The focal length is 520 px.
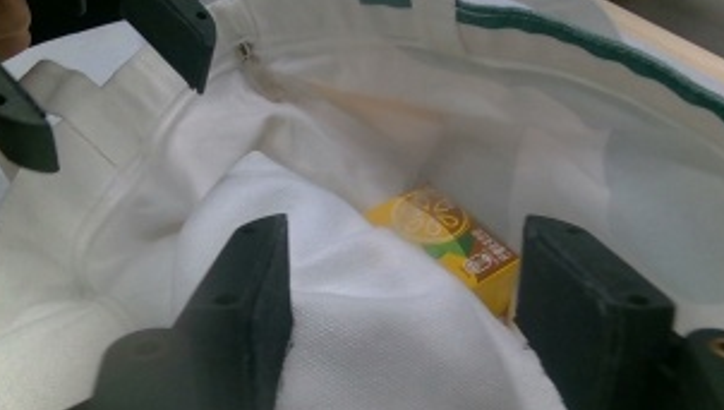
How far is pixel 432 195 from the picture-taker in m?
0.253

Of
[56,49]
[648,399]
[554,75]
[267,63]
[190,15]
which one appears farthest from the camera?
[56,49]

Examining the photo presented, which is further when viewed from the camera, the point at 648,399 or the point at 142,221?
the point at 142,221

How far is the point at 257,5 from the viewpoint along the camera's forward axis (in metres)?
0.236

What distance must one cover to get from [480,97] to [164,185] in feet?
0.455

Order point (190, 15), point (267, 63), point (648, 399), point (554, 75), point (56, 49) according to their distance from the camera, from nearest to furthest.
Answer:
point (648, 399) → point (190, 15) → point (554, 75) → point (267, 63) → point (56, 49)

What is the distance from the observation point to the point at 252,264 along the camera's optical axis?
0.257ft

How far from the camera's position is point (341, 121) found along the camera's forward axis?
0.836ft

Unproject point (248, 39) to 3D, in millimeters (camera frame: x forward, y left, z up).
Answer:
(243, 53, 76)

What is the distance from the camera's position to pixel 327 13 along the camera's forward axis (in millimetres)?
229

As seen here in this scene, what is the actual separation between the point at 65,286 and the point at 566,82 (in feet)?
0.677

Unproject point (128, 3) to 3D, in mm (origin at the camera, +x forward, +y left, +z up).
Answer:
(167, 74, 64)

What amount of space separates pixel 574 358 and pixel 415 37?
0.560 feet

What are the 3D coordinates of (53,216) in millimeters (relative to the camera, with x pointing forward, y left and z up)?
(194, 116, -5)

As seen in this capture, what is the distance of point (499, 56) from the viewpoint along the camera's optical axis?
205 millimetres

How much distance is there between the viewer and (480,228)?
9.29 inches

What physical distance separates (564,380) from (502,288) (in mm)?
156

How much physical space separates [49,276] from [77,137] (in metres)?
0.055

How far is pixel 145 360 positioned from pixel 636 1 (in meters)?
2.295

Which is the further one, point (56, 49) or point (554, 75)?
point (56, 49)

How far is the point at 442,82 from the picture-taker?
0.731 ft

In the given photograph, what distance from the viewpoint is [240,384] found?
2.64 inches

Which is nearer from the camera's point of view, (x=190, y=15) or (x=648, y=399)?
(x=648, y=399)
